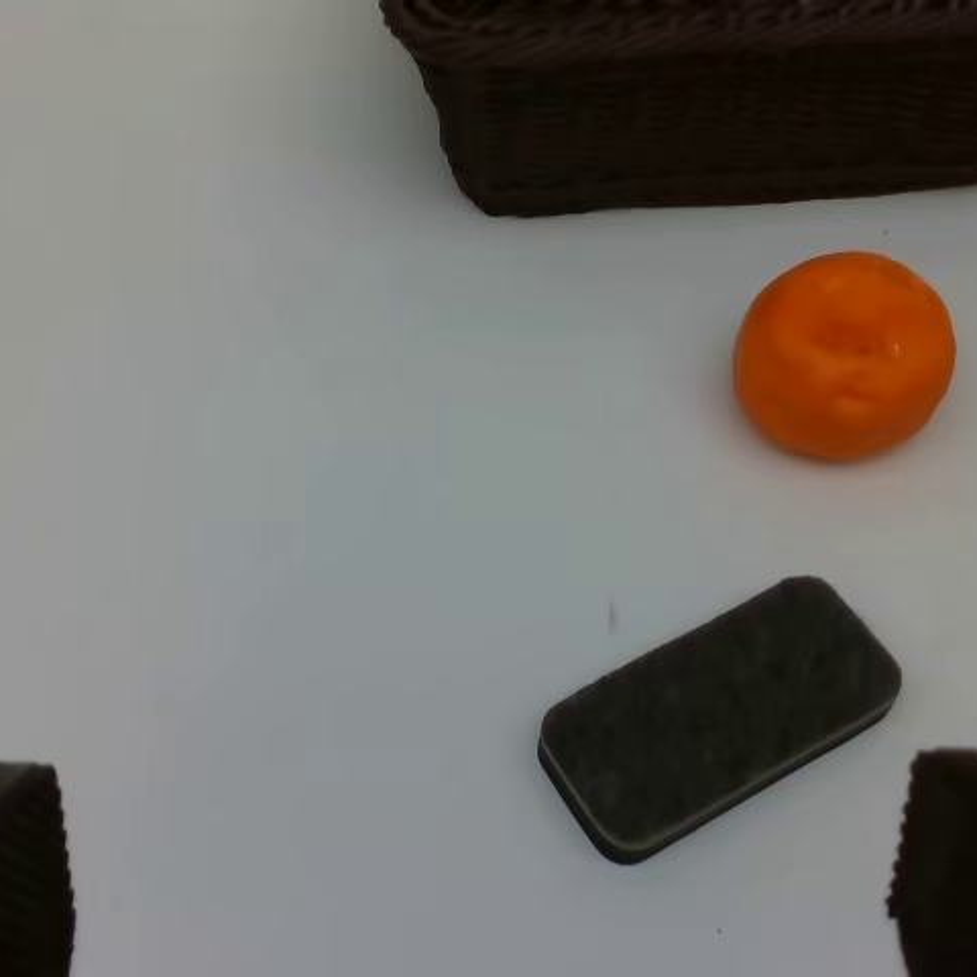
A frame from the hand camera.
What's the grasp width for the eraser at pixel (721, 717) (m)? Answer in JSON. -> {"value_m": 0.052}
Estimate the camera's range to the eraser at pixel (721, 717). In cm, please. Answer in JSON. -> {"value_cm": 37.8}
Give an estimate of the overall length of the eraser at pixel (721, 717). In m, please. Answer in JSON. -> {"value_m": 0.113}
